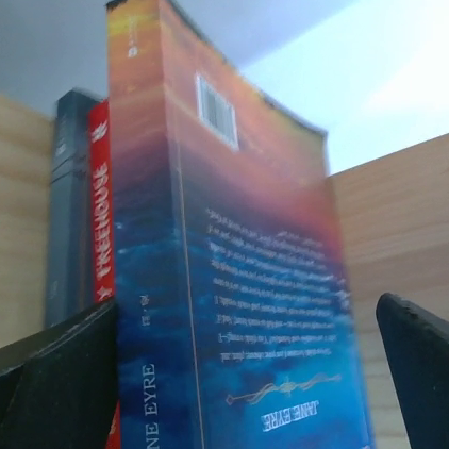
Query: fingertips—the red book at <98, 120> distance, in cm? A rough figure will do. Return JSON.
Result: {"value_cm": 10}
